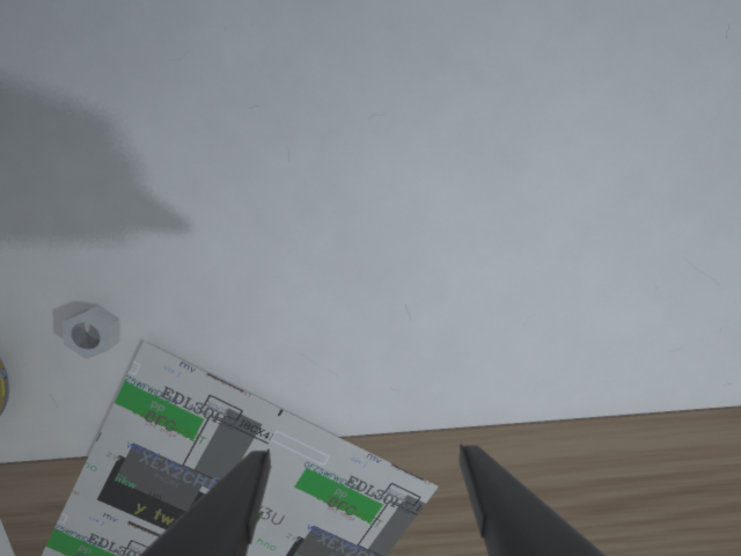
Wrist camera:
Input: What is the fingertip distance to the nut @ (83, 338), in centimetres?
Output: The nut @ (83, 338) is 22.5 cm away.
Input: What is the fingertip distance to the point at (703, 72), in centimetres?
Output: The point at (703, 72) is 25.7 cm away.
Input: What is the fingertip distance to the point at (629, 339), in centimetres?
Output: The point at (629, 339) is 22.1 cm away.
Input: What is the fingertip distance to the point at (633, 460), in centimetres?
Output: The point at (633, 460) is 25.6 cm away.
